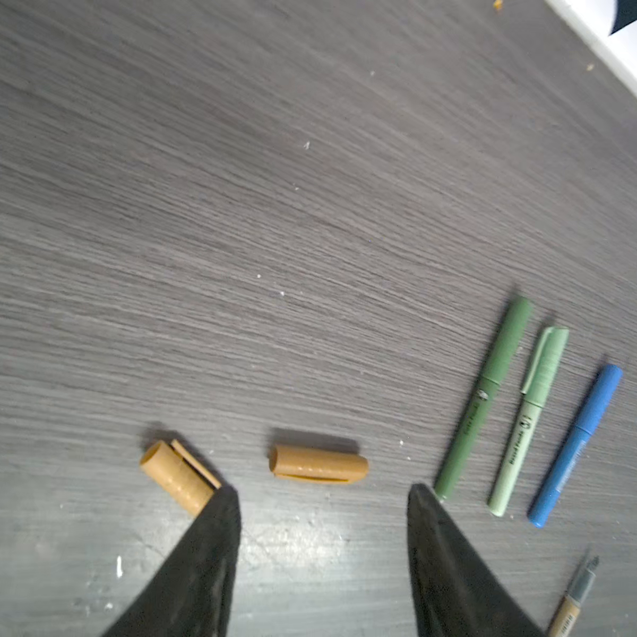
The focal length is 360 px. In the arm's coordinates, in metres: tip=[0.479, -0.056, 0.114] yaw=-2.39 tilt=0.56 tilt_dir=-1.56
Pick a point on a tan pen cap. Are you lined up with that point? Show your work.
Tan pen cap: pixel (297, 463)
Spot straight below the gripper: (239, 397)
Offset right in the picture: about 0.027 m
Offset up in the picture: about -0.035 m
Picture right, in the arm's axes = (cos(yaw), sin(yaw)) = (cos(-2.39), sin(-2.39)) = (-0.731, -0.683)
Picture up, in the arm's axes = (-sin(yaw), cos(yaw)) = (0.683, -0.731)
Move = offset right * picture right + offset up * picture up = 0.027 * (-0.731, -0.683) + (-0.035) * (0.683, -0.731) = (-0.044, 0.007) m
Goal = tip + move = (0.479, -0.056) + (-0.044, 0.007) = (0.435, -0.049) m
Distance to move = sqrt((-0.044)^2 + 0.007^2) = 0.045 m
Lined up (within 0.02 m)? 0.045 >= 0.02, so no
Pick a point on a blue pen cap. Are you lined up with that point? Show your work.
Blue pen cap: pixel (608, 379)
Spot straight below the gripper: (239, 397)
Offset right in the picture: about 0.300 m
Offset up in the picture: about -0.022 m, after correcting for the viewing angle (in raw pixels, the point is above the landing spot)
Picture right, in the arm's axes = (cos(yaw), sin(yaw)) = (cos(-2.39), sin(-2.39)) = (-0.731, -0.683)
Picture up, in the arm's axes = (-sin(yaw), cos(yaw)) = (0.683, -0.731)
Move = offset right * picture right + offset up * picture up = 0.300 * (-0.731, -0.683) + (-0.022) * (0.683, -0.731) = (-0.234, -0.189) m
Goal = tip + move = (0.479, -0.056) + (-0.234, -0.189) = (0.245, -0.245) m
Distance to move = sqrt((-0.234)^2 + (-0.189)^2) = 0.301 m
Lined up (within 0.02 m)? 0.301 >= 0.02, so no
